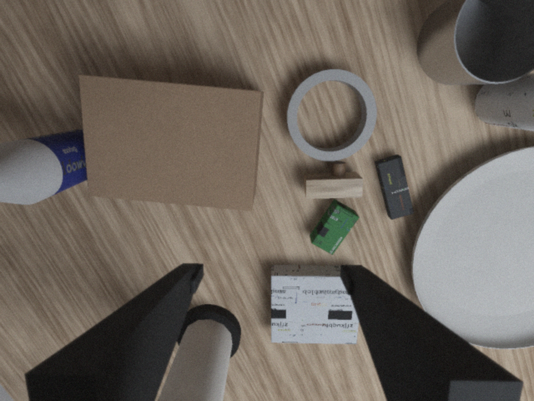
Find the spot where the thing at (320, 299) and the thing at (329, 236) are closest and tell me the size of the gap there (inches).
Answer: 1.1
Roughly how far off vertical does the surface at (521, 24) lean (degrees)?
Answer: 1
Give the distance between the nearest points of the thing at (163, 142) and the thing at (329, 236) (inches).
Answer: 3.5
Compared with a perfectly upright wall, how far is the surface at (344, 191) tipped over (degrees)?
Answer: 90
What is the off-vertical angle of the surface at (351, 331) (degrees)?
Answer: 90
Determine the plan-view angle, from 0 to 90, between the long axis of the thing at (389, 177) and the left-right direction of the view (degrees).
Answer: 71
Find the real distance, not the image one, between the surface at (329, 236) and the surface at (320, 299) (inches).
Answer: 3.4
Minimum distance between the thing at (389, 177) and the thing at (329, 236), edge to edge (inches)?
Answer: 1.5
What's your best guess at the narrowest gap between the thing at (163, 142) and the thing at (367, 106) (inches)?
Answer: 1.1
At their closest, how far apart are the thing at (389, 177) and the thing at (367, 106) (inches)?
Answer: 1.2
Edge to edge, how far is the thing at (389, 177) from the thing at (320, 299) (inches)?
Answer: 3.1
